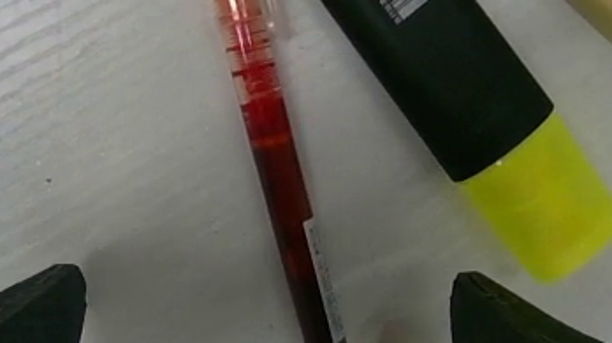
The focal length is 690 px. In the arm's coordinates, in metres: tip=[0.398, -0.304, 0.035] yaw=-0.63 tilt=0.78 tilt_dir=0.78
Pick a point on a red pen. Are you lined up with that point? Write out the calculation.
Red pen: at (282, 175)
Going straight down, the gripper lands at: (258, 272)
Gap right in the image ≈ 0.004 m
Gap up in the image ≈ 0.023 m
Image right, in the arm's axes = (cos(yaw), sin(yaw)) = (cos(-0.63), sin(-0.63)) = (0.808, -0.589)
Image up, in the arm's axes = (-sin(yaw), cos(yaw)) = (0.589, 0.808)
Move = gap right × image right + gap up × image up = 0.004 × (0.808, -0.589) + 0.023 × (0.589, 0.808) = (0.017, 0.016) m
New position = tip + move = (0.398, -0.304) + (0.017, 0.016) = (0.415, -0.288) m
Distance to move = √(0.017² + 0.016²) = 0.023 m
Lined up (within 0.02 m)? 0.023 ≥ 0.02, so no
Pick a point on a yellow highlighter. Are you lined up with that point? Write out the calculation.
Yellow highlighter: at (428, 36)
Going straight down, the gripper lands at: (258, 272)
Gap right in the image ≈ 0.033 m
Gap up in the image ≈ 0.052 m
Image right, in the arm's axes = (cos(yaw), sin(yaw)) = (cos(-0.63), sin(-0.63)) = (0.808, -0.589)
Image up, in the arm's axes = (-sin(yaw), cos(yaw)) = (0.589, 0.808)
Move = gap right × image right + gap up × image up = 0.033 × (0.808, -0.589) + 0.052 × (0.589, 0.808) = (0.057, 0.023) m
New position = tip + move = (0.398, -0.304) + (0.057, 0.023) = (0.455, -0.281) m
Distance to move = √(0.057² + 0.023²) = 0.061 m
Lined up (within 0.02 m)? 0.061 ≥ 0.02, so no
